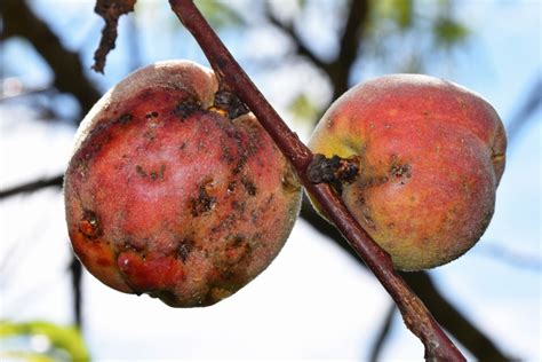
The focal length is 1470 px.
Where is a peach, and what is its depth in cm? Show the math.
Position in the image: (176, 189)
Endpoints: (126, 79), (229, 294)
Size in the image = sqrt((229 - 126)^2 + (294 - 79)^2) = 238 px
True size ≈ 6.3 cm
Distance from the camera = focal length * true size / size in the image = 1470 * 6.3 / 238 = 38.9 cm
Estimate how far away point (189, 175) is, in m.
0.381
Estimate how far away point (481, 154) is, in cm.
39.2
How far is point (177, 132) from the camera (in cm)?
38.5
